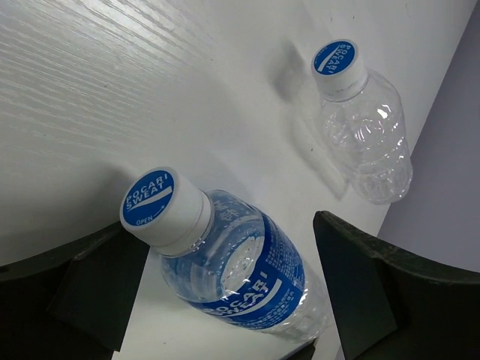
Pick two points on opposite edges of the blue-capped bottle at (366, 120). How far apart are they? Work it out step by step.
Actual span ≈ 6.2 cm
Opposite edges: (316, 129), (403, 115)
Apparent span = √((403 - 316)² + (129 - 115)²) = 88 px
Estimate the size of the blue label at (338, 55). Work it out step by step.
Actual span ≈ 2.4 cm
Opposite edges: (316, 69), (353, 46)
Apparent span = √((353 - 316)² + (69 - 46)²) = 44 px
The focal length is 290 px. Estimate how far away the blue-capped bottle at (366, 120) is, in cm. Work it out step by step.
Depth = focal length · actual span / apparent span = 290 · 6.2 / 88 = 20.4 cm
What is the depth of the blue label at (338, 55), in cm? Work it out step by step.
Depth = focal length · actual span / apparent span = 290 · 2.4 / 44 = 15.8 cm
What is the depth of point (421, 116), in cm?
51.0
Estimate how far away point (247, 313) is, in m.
0.132
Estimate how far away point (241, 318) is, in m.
0.135
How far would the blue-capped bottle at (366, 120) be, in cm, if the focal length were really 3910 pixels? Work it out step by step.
Depth = focal length · actual span / apparent span = 3910 · 6.2 / 88 = 275.5 cm
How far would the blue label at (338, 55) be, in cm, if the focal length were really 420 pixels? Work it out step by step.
Depth = focal length · actual span / apparent span = 420 · 2.4 / 44 = 22.9 cm
